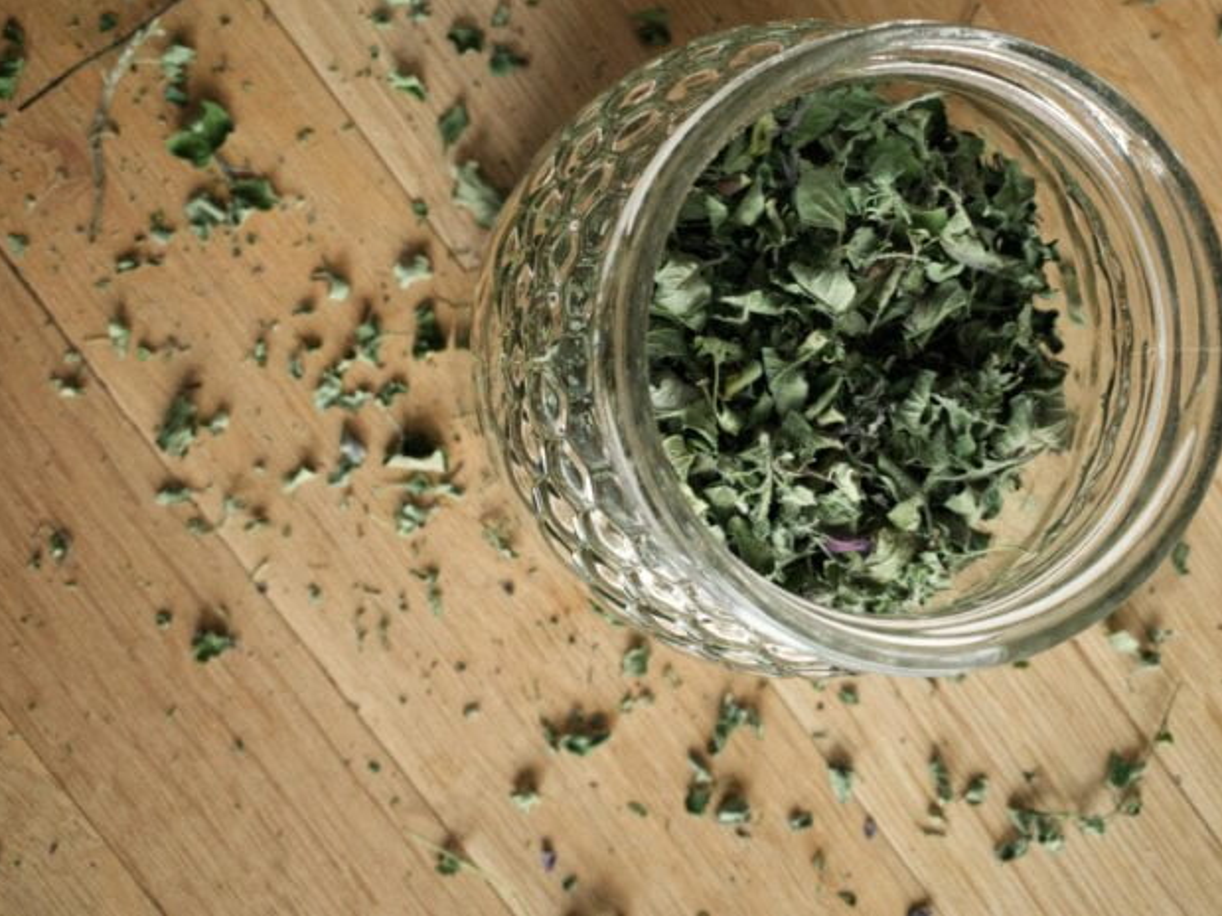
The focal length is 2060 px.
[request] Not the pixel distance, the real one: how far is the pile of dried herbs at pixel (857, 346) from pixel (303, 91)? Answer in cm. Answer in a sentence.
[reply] Taking depth into account, the pile of dried herbs at pixel (857, 346) and pixel (303, 91) are 10.5 cm apart.
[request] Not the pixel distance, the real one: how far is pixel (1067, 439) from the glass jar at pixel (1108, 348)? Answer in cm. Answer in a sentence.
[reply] Taking depth into account, pixel (1067, 439) and the glass jar at pixel (1108, 348) are 1.5 cm apart.
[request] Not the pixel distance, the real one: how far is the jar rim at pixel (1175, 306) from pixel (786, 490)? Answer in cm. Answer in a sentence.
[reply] Taking depth into account, the jar rim at pixel (1175, 306) and pixel (786, 490) are 6.1 cm apart.
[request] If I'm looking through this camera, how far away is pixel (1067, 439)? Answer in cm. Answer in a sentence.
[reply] Seen from the camera, pixel (1067, 439) lies at a depth of 29.2 cm.
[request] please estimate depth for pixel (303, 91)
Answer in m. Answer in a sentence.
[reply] The estimated depth of pixel (303, 91) from the camera is 0.328 m.
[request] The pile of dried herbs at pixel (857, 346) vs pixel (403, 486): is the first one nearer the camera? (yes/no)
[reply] yes
